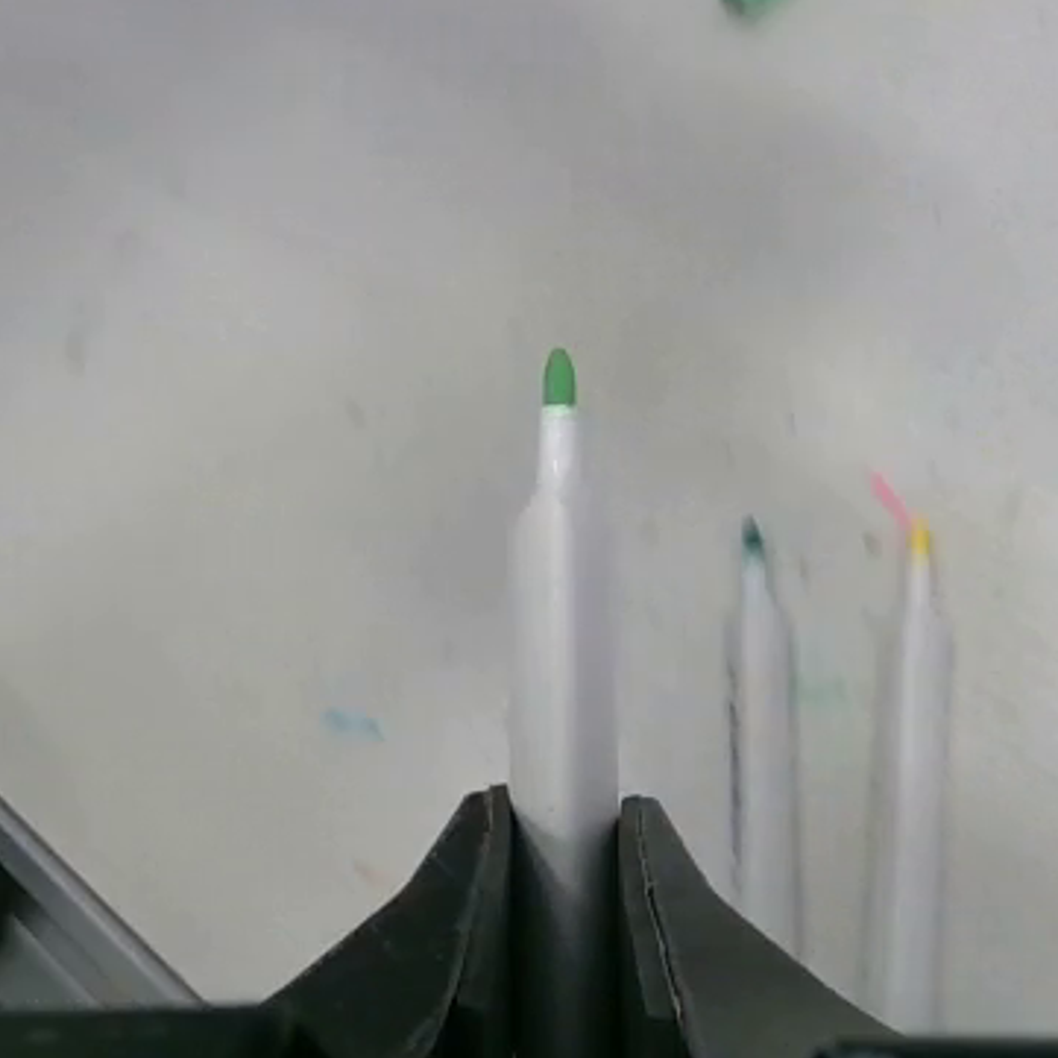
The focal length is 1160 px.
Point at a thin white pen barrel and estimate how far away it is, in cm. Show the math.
Location: (564, 728)
Edges: (523, 845), (611, 845)
Span in the image = 611 - 523 = 88 px
True span ≈ 1.0 cm
Distance from the camera = focal length · true span / span in the image = 1160 · 1.0 / 88 = 13.2 cm
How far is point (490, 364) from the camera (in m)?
0.283
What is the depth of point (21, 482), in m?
0.330
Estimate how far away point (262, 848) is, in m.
0.292
